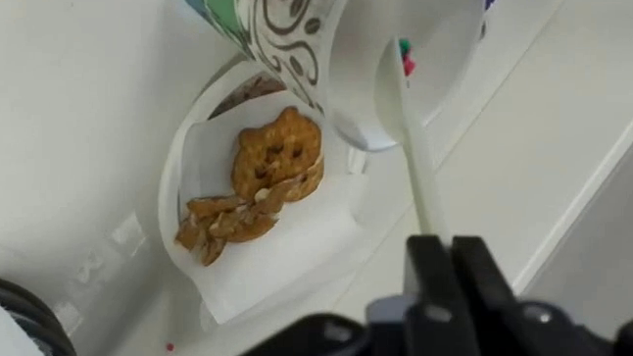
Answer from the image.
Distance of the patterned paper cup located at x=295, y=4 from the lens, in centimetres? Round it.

25

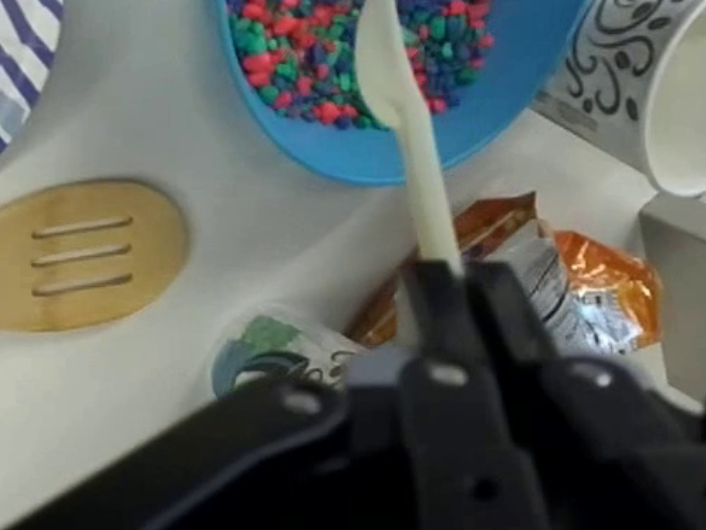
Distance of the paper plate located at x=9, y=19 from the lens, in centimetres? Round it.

31

